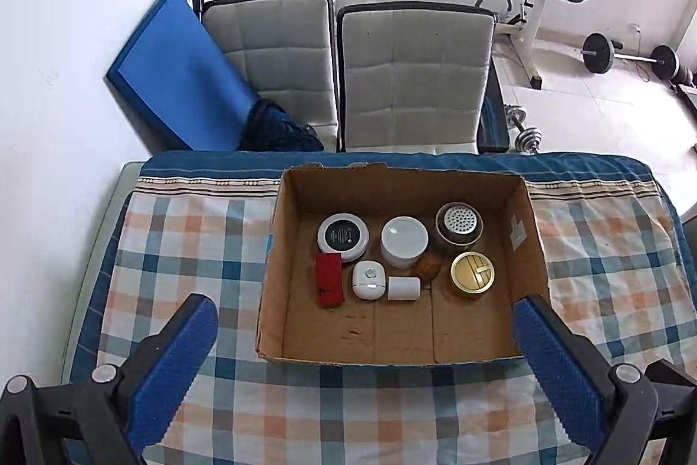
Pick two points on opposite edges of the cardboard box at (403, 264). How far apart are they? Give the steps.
Actual size ≈ 25.7 cm
Endpoints: (401, 365), (406, 169)
Apparent size = √((406 - 401)² + (365 - 169)²) = 196 px
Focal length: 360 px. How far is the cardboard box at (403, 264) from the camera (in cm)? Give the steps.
Depth = focal length × actual size / apparent size = 360 × 25.7 / 196 = 47.2 cm
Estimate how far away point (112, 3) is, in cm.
51.8
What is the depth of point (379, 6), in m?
0.763
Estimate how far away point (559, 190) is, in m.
0.567
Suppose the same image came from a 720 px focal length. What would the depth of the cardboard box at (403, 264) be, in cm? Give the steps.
Depth = focal length × actual size / apparent size = 720 × 25.7 / 196 = 94.4 cm
